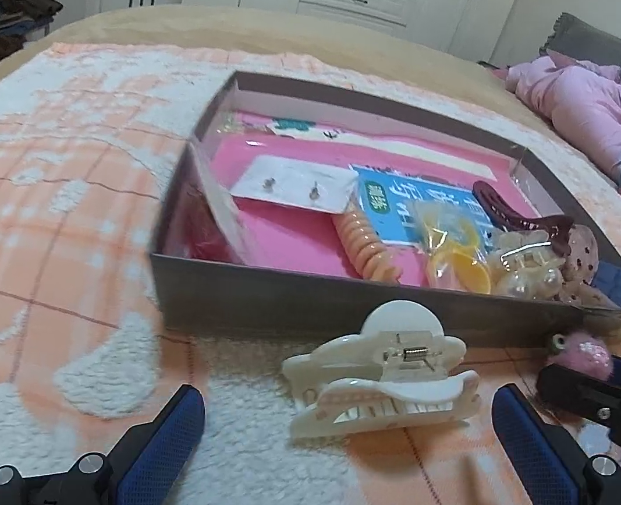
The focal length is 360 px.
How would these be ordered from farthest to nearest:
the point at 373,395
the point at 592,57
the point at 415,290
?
the point at 592,57 > the point at 415,290 > the point at 373,395

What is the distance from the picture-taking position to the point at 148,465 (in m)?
0.069

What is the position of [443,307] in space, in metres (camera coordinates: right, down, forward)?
(0.050, 0.020, 0.127)

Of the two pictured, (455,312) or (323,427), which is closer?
(323,427)

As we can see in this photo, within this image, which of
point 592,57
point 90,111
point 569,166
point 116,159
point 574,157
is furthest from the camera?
point 592,57

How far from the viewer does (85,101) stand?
0.881ft

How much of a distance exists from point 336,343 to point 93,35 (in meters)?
0.808

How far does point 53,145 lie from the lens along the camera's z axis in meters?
0.206

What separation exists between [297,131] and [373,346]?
221mm

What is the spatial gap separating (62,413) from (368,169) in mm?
239

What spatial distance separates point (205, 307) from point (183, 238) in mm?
43

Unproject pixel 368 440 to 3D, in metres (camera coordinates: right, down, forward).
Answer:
(0.020, 0.066, 0.113)

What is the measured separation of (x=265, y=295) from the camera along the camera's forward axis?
11.9 cm

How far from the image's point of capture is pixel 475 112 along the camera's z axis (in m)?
0.523

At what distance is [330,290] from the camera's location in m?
0.118

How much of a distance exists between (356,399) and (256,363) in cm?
4.7

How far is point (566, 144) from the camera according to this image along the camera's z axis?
0.702 meters

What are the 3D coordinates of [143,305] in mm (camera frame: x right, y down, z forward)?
(-70, 20, 137)

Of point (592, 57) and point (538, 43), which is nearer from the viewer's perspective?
point (592, 57)

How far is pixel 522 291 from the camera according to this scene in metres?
0.166

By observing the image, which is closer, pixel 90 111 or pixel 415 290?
pixel 415 290

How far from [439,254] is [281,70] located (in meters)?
0.350

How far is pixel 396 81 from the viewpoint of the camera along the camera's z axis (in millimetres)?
547
